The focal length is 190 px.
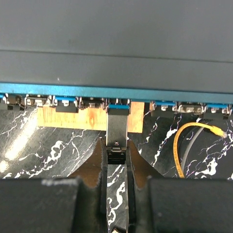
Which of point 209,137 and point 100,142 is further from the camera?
point 209,137

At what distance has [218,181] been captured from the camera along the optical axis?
0.033m

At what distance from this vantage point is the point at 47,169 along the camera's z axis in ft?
1.342

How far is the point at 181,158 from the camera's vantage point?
422mm

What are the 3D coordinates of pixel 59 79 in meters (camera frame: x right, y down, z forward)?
(-0.028, -0.018, 0.095)

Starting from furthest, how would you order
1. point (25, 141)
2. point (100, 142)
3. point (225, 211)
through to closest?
point (25, 141) → point (100, 142) → point (225, 211)

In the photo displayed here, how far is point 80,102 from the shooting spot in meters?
0.104

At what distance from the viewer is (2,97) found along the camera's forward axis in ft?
0.339

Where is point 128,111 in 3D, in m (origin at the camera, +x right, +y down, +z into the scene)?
(0.007, -0.003, 0.106)

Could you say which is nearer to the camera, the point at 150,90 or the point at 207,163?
the point at 150,90

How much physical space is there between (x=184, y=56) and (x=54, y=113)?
344 millimetres

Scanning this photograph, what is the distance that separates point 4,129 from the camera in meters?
0.404

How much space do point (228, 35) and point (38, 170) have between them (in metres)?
0.416

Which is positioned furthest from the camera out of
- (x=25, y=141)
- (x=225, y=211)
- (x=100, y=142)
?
(x=25, y=141)

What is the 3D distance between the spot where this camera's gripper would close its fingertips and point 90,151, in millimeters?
275

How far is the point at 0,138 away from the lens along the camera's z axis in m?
0.404

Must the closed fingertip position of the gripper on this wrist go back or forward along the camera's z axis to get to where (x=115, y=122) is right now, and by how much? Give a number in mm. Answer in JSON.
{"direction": "back", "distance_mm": 23}

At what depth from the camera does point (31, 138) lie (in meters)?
0.407

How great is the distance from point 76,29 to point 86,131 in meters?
0.330

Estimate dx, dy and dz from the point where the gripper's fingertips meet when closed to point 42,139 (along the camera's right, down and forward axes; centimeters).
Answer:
(-15.8, 2.8, 25.9)

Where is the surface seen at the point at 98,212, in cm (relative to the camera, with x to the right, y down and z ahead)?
(-0.6, 3.5, 6.8)

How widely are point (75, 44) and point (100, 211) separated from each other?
7.7 cm

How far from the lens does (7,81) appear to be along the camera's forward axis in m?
0.095

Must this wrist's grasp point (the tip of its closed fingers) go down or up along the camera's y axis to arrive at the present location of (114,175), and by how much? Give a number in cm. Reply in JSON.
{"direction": "down", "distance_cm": 10.8}

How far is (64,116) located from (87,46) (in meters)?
0.319

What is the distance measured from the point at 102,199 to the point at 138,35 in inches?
3.11

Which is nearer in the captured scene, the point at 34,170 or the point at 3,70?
the point at 3,70
